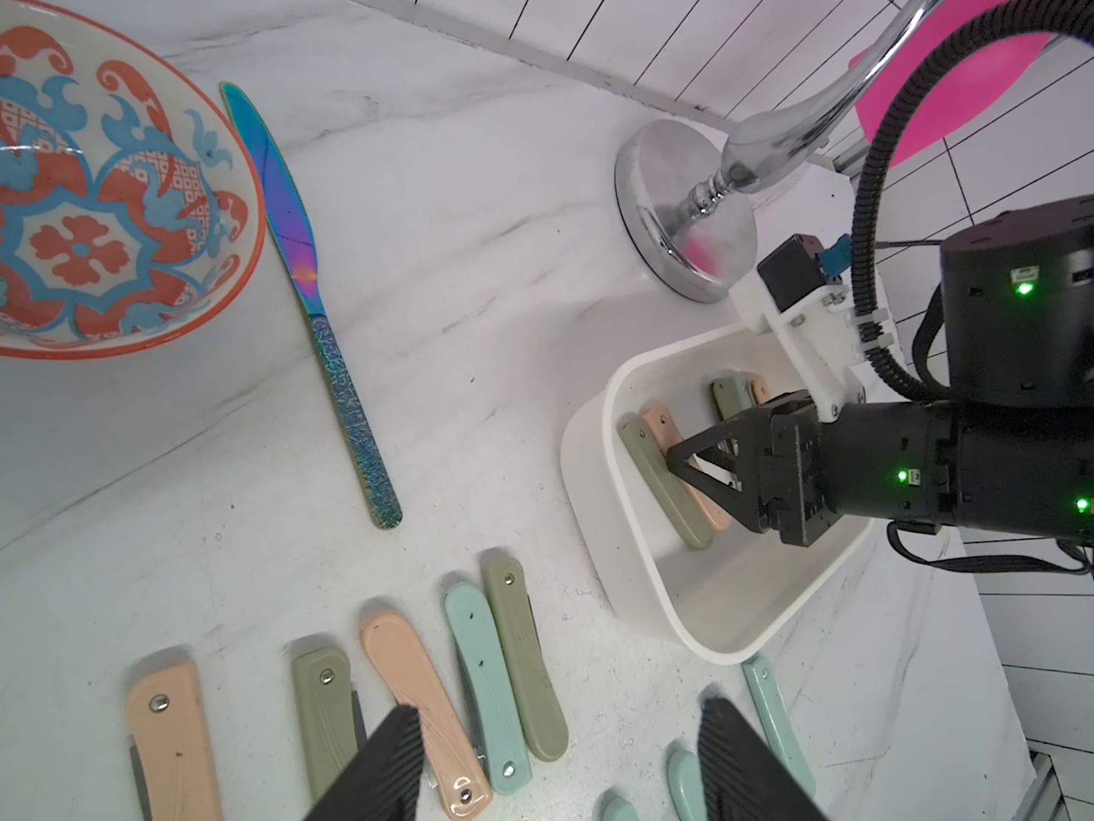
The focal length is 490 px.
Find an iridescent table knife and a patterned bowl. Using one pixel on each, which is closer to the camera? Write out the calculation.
Iridescent table knife: at (309, 289), depth ≈ 24.7 cm
Patterned bowl: at (20, 182), depth ≈ 18.9 cm
Depths: 18.9 < 24.7
Answer: patterned bowl
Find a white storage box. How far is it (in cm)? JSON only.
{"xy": [584, 457], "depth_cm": 26.9}
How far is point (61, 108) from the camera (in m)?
0.189
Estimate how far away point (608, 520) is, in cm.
26.2
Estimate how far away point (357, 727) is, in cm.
21.3
